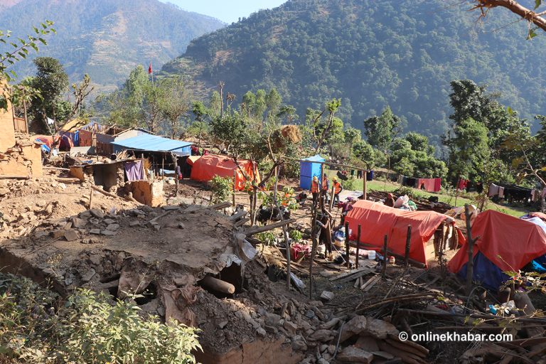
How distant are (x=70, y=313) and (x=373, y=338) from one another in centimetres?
360

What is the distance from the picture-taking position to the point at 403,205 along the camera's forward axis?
13164 mm

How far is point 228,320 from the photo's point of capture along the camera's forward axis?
4848 millimetres

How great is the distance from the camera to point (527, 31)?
2619mm

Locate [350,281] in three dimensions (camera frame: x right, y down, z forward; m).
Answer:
(1.56, 2.01, 8.16)

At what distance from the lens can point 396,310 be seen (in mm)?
5477

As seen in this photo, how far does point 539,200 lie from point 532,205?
34.6 inches

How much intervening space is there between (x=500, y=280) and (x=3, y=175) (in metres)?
11.0

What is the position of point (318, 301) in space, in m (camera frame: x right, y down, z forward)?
(0.74, 1.96, 6.64)

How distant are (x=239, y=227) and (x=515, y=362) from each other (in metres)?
4.08

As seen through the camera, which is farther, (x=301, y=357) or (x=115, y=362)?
(x=301, y=357)

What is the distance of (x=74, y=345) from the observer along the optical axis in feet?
10.5

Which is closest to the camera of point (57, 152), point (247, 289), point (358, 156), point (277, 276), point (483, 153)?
point (247, 289)

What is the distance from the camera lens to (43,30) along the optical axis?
13.8 feet

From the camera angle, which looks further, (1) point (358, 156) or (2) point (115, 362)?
(1) point (358, 156)

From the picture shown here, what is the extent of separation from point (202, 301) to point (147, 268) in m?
0.79

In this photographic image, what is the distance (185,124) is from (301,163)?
2781cm

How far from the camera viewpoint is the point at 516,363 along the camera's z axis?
432 centimetres

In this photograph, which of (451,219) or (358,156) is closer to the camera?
(451,219)

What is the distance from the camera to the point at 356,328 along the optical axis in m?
5.24

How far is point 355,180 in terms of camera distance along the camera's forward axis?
25.9 metres

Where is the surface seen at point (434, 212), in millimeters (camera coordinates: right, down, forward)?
(4107, 789, 10289)

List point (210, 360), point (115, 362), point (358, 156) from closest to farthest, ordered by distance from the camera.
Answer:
point (115, 362), point (210, 360), point (358, 156)
